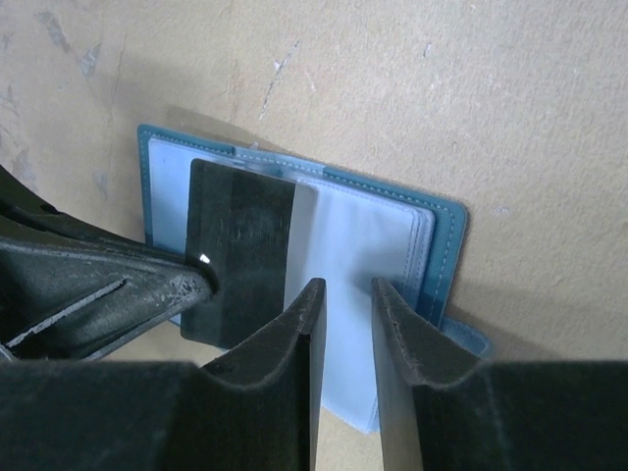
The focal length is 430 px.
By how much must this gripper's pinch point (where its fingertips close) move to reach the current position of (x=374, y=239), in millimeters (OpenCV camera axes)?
(9, -16, 1)

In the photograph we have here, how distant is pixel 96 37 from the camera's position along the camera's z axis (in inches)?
9.67

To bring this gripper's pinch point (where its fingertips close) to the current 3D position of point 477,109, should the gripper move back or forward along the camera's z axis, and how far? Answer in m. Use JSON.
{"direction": "back", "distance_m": 0.023}

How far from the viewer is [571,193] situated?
11.5 cm

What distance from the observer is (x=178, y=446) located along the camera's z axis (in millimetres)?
40

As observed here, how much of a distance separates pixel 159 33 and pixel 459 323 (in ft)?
0.624

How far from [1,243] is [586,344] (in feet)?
0.677

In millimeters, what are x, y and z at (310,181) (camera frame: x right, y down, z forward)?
(-1, -20, 162)

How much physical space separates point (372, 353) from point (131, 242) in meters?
0.116

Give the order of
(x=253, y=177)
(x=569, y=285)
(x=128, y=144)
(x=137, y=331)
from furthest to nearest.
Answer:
(x=128, y=144) → (x=137, y=331) → (x=253, y=177) → (x=569, y=285)

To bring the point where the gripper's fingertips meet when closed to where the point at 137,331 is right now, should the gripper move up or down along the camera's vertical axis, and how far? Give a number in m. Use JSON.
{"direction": "down", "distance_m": 0.023}

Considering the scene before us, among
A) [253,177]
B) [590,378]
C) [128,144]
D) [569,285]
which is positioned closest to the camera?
[590,378]

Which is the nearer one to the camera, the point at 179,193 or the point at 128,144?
the point at 179,193

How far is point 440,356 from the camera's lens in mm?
77

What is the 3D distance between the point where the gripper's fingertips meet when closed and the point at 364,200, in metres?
0.031

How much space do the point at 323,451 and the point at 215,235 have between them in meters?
0.117

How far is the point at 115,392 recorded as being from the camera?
0.034m

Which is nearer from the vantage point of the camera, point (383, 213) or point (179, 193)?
point (383, 213)

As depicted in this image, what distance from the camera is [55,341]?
0.626 ft

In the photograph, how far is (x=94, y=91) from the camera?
259mm

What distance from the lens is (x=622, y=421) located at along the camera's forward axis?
2.9cm

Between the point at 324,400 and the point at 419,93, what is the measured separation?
12.7cm

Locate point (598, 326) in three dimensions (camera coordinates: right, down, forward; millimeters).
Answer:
(84, 27, 117)

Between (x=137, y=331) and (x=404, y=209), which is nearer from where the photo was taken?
(x=404, y=209)

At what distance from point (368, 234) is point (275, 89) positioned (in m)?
0.072

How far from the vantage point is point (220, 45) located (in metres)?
0.188

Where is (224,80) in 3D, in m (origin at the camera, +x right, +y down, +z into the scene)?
(-0.039, -0.068, 0.191)
